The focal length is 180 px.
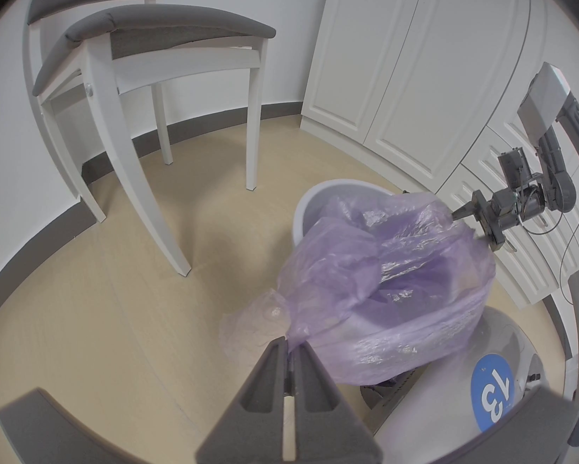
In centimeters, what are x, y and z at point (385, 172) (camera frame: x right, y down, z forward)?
(45.8, -28.9, 79.4)

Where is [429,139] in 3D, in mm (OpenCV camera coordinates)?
(557, -376, 577)

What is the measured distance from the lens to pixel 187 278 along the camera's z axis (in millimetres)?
359

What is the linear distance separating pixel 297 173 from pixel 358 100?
0.458 metres

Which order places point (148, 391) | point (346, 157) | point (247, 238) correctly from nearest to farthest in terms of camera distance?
point (148, 391), point (247, 238), point (346, 157)

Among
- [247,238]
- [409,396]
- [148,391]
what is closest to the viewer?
[409,396]

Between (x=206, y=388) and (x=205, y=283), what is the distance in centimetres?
21.1

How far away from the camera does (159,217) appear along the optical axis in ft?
0.777

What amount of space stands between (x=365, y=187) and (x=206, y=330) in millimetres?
381

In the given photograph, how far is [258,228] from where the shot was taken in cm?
48.4

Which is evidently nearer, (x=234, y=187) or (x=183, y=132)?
(x=234, y=187)

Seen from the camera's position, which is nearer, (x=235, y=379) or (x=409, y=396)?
(x=409, y=396)

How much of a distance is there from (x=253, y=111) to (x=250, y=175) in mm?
192

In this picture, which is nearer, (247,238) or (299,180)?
(247,238)

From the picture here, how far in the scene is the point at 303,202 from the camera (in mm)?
211

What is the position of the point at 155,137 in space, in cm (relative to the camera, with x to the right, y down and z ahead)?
(-56.6, -41.6, 62.1)

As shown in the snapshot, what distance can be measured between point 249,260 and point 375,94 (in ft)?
2.702

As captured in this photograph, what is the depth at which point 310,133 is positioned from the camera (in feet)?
3.206

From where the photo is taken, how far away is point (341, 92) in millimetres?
719

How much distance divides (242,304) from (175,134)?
0.801 metres

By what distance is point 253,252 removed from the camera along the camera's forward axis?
0.434m

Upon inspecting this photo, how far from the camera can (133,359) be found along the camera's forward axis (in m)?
0.228

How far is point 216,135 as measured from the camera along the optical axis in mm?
803
